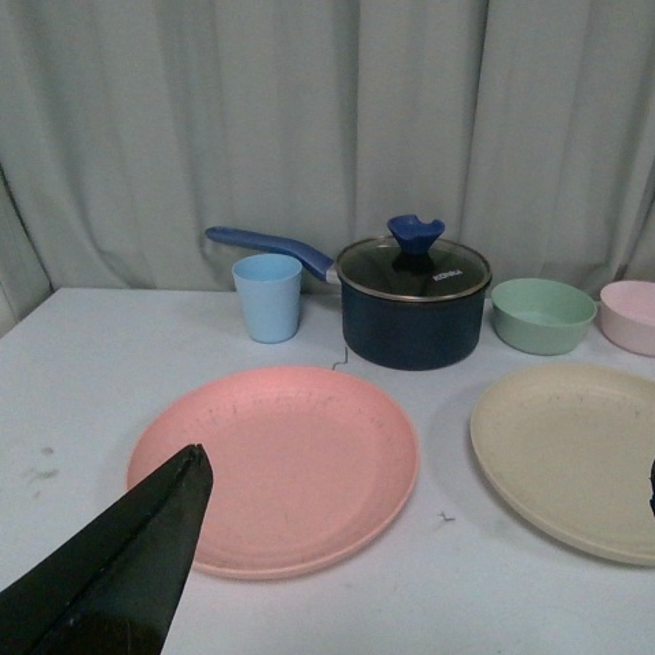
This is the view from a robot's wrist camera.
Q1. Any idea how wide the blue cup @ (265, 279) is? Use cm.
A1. 6.5 cm.

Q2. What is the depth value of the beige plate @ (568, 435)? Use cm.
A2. 48.7 cm.

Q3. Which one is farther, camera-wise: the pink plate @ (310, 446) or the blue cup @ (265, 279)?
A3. The blue cup.

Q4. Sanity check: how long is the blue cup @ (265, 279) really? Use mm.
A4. 103 mm.

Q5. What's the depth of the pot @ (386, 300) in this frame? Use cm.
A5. 53.8 cm.

